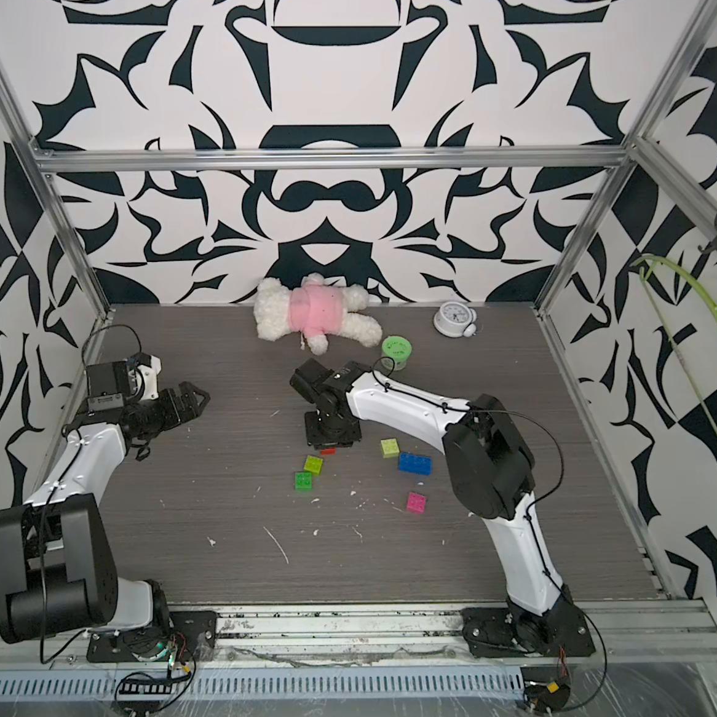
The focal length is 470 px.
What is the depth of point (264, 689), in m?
0.71
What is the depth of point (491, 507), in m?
0.55
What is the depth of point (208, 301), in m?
1.25
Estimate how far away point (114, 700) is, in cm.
70.4
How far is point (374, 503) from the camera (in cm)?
90.1
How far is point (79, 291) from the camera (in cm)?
118.4
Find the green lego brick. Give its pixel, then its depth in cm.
(304, 479), 90.9 cm
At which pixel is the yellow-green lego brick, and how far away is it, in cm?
(390, 447), 95.6 cm
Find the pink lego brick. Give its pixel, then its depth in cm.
(417, 502), 88.0 cm
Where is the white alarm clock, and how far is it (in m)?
(454, 318), 1.163 m
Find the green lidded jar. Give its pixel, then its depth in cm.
(397, 350), 107.7 cm
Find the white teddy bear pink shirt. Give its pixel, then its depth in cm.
(315, 309), 109.9 cm
